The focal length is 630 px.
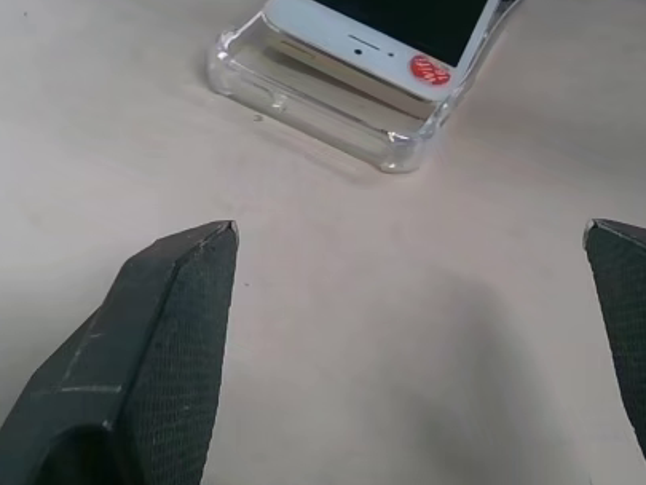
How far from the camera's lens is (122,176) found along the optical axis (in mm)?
127

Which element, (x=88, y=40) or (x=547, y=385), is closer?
(x=547, y=385)

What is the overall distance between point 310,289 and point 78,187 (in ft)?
0.159

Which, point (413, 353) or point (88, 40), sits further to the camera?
point (88, 40)

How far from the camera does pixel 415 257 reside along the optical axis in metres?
0.129

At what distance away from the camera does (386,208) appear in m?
0.137

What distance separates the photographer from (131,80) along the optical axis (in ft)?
0.471

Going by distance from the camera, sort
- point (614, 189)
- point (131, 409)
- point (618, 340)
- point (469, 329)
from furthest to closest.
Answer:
point (614, 189)
point (469, 329)
point (618, 340)
point (131, 409)

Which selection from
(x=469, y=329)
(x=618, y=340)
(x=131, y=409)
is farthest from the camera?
(x=469, y=329)

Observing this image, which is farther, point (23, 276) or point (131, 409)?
point (23, 276)

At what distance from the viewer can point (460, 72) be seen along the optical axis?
163 mm

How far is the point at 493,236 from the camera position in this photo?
0.135 meters

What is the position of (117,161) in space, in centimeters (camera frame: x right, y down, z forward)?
(-4.1, -1.6, 12.9)

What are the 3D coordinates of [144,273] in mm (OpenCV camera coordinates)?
(-22, 4, 79)

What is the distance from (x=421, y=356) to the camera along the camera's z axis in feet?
0.375

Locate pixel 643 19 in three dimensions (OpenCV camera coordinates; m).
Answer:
(0.111, -0.077, 0.207)

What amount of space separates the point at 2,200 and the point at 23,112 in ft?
0.080

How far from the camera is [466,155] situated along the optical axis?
15.0cm

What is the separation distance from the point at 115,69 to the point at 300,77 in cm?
4.4

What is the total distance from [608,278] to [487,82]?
0.084 metres

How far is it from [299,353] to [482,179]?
0.064 metres

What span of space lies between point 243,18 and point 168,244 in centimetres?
8.8

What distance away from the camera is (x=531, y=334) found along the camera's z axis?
0.119 meters
